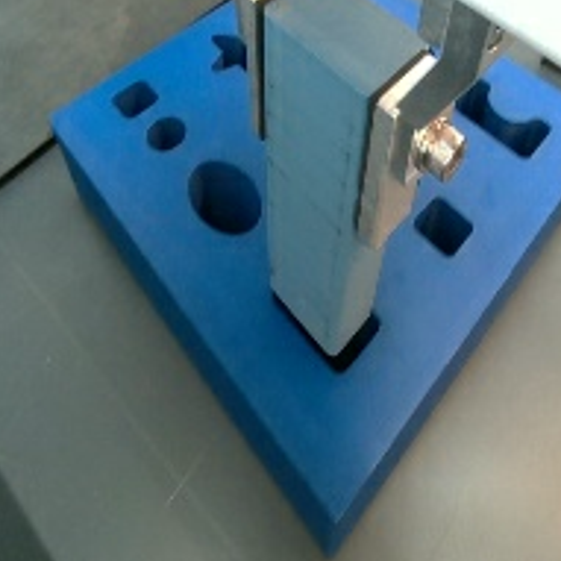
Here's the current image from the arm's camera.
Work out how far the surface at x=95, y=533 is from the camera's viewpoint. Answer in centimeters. The depth is 21.0 centimeters.
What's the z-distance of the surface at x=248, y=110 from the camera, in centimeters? I'd estimate 26.3 centimeters.
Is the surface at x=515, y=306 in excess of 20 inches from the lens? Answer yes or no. no
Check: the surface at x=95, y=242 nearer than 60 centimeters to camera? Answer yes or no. yes
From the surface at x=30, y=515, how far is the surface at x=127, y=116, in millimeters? Roughly 172 millimeters in a straight line.
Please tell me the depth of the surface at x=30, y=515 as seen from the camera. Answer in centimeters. It's about 21.4 centimeters away.
